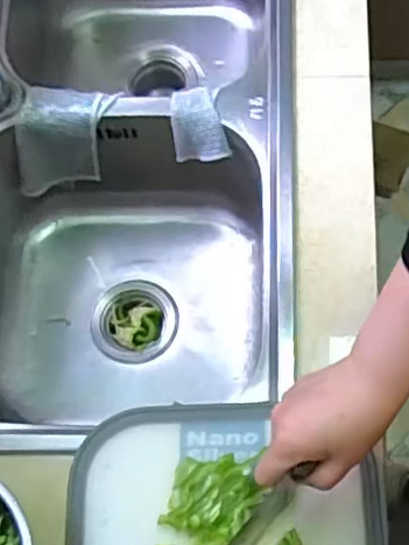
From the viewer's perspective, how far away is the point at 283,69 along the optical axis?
79.6 centimetres

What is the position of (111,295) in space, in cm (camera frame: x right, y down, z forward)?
(-11.8, 3.2, 87.3)

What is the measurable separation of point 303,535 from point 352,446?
0.400 ft

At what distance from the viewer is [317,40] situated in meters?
0.803

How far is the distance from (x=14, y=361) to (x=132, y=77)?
1.475ft

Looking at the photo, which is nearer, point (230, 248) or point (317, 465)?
point (317, 465)

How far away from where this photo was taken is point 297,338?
2.171ft

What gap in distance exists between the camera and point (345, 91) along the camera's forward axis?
780 millimetres

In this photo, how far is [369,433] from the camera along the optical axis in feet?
1.499

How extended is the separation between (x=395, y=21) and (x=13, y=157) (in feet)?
3.333

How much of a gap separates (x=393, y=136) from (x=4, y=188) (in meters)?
1.021

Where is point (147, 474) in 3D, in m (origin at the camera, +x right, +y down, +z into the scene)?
(-0.051, 0.182, 0.586)

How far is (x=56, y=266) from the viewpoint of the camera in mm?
895

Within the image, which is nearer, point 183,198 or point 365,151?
point 365,151

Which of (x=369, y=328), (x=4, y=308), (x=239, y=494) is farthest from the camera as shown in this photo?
(x=4, y=308)

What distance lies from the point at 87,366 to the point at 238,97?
0.375 meters

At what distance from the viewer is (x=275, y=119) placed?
0.769 metres

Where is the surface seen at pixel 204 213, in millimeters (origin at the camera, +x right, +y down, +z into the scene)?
(2, -73, 896)

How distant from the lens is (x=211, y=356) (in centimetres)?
84.6

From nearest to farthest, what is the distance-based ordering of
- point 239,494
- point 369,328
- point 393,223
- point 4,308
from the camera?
point 369,328 < point 239,494 < point 4,308 < point 393,223

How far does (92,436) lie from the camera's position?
607 millimetres

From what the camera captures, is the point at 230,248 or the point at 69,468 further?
the point at 230,248

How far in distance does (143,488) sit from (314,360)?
0.206 metres
